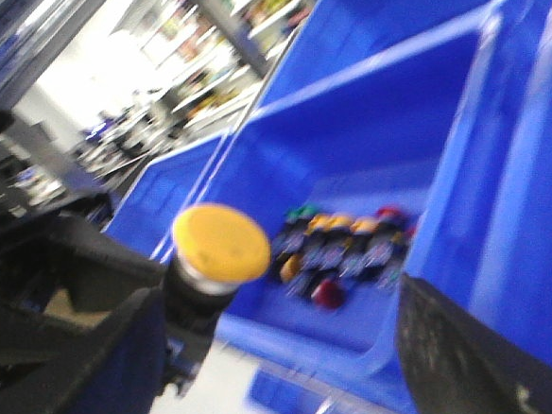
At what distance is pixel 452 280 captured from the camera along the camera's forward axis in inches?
12.09

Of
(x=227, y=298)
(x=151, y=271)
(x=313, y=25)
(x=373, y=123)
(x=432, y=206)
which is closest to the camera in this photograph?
(x=227, y=298)

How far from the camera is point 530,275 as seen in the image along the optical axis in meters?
0.248

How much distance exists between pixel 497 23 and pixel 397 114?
0.201m

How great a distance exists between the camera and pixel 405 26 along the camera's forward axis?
2.618 ft

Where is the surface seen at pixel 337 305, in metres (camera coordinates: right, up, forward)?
(0.074, -0.117, 0.556)

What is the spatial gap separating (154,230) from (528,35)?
89.9cm

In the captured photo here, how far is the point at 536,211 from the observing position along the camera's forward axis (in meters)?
0.258

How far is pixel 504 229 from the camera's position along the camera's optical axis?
256 mm

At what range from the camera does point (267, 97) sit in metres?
0.753

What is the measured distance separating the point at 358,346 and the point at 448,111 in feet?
0.917

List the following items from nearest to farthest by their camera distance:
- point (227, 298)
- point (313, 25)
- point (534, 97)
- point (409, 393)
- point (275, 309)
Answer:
1. point (409, 393)
2. point (227, 298)
3. point (534, 97)
4. point (275, 309)
5. point (313, 25)

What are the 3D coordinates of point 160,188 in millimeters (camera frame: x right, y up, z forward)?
(-280, 45, 1121)

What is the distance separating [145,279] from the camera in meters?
0.197

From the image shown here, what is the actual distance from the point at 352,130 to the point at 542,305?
410mm

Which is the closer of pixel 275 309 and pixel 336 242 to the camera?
pixel 336 242

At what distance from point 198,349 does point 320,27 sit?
0.757m

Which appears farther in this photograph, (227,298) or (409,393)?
(227,298)

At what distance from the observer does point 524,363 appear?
3.04 inches

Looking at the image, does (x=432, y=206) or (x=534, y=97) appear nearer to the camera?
(x=534, y=97)

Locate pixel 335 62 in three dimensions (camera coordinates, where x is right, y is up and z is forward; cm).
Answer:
(10.7, 26.2, 83.5)

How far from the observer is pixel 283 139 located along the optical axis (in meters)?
0.720

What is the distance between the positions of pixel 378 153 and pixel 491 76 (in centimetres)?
29.6
